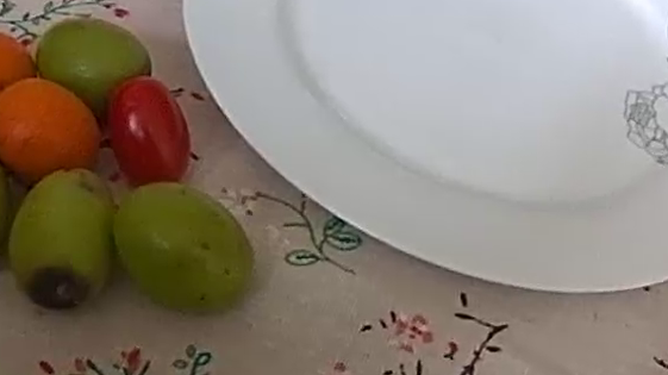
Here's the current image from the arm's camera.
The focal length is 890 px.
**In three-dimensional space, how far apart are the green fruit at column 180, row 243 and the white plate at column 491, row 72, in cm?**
13.2 centimetres

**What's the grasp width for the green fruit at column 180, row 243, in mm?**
37 millimetres

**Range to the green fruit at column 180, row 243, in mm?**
209 millimetres

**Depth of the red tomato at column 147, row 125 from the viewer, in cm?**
23.6 centimetres

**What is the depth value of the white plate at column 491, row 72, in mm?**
279 millimetres

